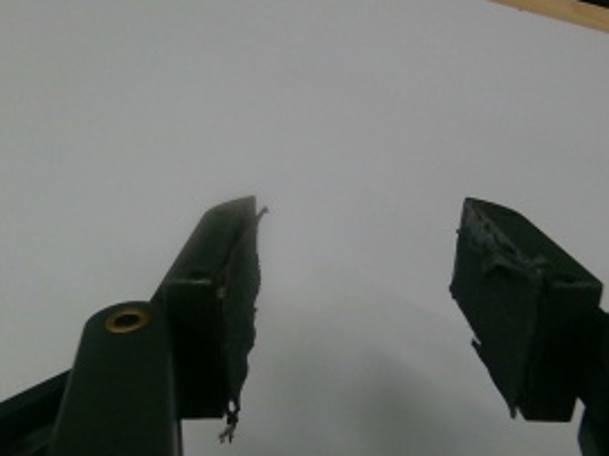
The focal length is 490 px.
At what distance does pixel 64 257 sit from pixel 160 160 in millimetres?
65

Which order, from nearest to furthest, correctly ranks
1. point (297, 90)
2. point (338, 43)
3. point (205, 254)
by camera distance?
point (205, 254), point (297, 90), point (338, 43)

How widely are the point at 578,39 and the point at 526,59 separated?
0.185 feet

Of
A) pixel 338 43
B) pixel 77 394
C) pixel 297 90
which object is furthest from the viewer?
pixel 338 43

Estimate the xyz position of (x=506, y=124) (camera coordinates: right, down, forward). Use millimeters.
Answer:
(112, -57, 267)

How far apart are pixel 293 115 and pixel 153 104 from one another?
0.249ft

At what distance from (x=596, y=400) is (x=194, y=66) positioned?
27.4cm

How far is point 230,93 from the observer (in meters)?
0.27

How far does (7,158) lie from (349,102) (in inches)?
6.93

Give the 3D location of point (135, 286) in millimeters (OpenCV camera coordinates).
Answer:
(-65, 22, 189)

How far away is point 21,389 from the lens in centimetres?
16.2

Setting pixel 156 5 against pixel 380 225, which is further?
pixel 156 5

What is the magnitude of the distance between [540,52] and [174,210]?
263 millimetres

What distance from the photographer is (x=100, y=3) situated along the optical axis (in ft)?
1.11

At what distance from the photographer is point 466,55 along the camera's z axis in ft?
1.03

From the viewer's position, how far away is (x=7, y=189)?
21.8 centimetres

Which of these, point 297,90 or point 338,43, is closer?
point 297,90

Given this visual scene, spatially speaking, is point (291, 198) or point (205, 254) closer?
point (205, 254)

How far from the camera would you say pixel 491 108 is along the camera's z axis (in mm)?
276

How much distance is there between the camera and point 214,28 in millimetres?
322

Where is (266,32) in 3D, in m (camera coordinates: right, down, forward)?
(-0.025, -0.130, 0.322)

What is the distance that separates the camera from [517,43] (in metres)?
0.33

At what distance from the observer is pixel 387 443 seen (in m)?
0.16
